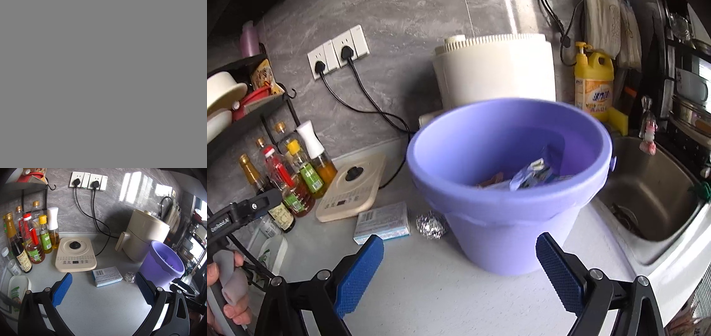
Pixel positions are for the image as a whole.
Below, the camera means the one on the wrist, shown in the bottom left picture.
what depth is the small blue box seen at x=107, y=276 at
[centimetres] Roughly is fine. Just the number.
28
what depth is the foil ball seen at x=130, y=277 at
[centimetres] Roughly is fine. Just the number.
28
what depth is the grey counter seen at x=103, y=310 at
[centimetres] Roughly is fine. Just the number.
20
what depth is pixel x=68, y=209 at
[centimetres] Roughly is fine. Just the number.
33
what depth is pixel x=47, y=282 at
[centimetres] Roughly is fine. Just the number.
22
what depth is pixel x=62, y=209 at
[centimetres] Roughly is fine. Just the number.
32
